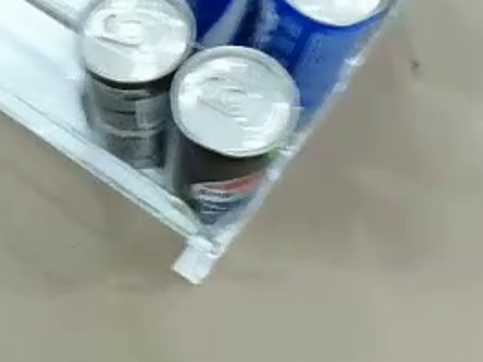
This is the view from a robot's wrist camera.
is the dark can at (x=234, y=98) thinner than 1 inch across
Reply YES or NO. NO
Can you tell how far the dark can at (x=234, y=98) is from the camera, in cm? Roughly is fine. I'd estimate 27 centimeters.
